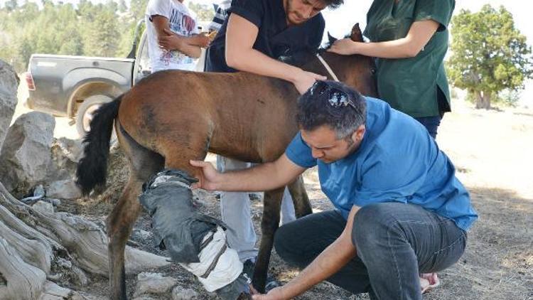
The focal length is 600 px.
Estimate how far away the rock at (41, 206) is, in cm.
442.6
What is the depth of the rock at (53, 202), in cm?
501.2
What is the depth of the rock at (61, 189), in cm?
526.2
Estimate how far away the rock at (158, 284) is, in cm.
342.2
